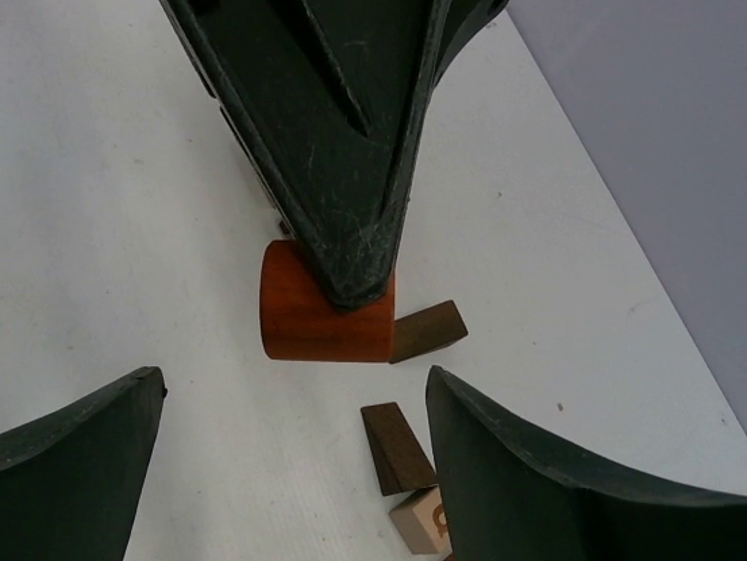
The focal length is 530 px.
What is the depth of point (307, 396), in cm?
34.9
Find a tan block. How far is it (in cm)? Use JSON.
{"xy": [418, 518], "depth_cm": 31.2}
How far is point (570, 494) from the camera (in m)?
0.066
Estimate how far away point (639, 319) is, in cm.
51.4
